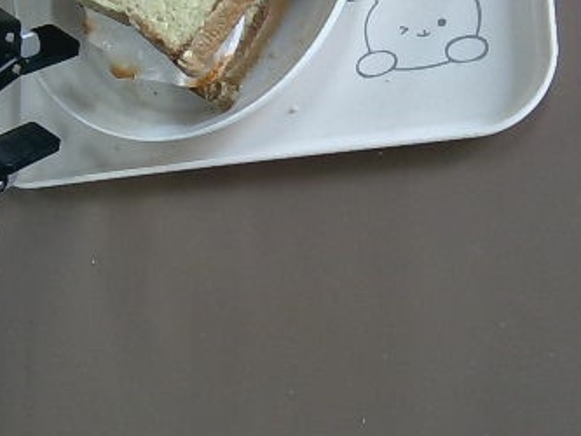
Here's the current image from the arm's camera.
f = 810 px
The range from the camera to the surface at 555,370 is 32.8cm.
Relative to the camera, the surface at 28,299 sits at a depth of 44.2cm.
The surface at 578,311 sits 32.6cm from the camera.
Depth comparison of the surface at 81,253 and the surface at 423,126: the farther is the surface at 81,253.
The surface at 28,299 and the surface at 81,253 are 4.2cm apart.
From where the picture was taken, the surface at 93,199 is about 43.0cm away.
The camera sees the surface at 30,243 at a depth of 44.4cm.
